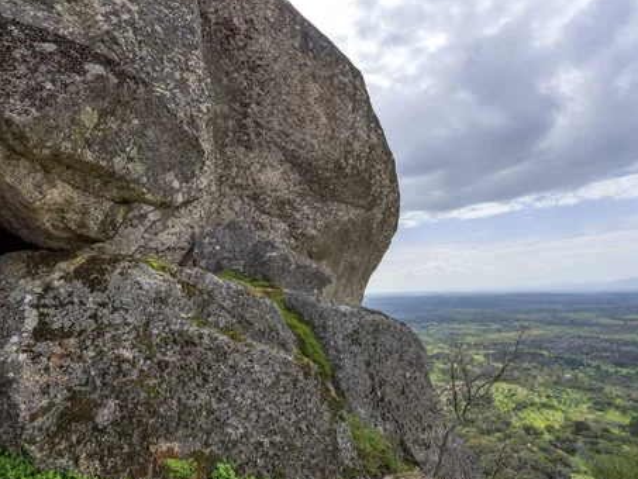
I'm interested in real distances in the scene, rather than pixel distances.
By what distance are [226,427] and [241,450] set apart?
0.60m

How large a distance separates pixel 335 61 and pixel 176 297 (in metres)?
13.6

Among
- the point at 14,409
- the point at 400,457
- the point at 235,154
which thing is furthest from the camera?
the point at 235,154

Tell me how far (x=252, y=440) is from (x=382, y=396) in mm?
6111

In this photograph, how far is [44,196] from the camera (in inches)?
378

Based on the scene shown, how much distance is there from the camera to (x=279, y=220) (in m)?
18.8

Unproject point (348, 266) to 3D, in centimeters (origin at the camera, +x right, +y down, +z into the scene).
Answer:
(148, 144, 2316)

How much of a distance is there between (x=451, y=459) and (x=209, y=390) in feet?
35.4

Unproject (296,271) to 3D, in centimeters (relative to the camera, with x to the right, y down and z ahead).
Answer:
(-91, 124, 1715)

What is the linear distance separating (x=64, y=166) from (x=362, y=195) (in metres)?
14.3

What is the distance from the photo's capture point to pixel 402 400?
50.4 ft

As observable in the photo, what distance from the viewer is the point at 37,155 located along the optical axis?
9077 mm

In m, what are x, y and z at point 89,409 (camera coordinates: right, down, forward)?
(-4.40, 3.25, 8.11)

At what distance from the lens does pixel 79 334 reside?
28.6 feet

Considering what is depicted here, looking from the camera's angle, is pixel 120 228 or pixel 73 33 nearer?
pixel 73 33

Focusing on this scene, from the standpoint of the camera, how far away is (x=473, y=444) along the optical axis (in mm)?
35857

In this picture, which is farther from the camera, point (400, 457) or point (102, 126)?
point (400, 457)

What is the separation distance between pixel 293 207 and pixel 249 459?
11.4 m

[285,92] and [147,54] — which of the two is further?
[285,92]

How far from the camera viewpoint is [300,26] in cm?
1854

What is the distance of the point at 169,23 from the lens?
11955 mm

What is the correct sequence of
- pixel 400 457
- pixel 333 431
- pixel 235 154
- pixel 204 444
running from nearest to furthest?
pixel 204 444
pixel 333 431
pixel 400 457
pixel 235 154

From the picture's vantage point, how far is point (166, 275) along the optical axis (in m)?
10.6
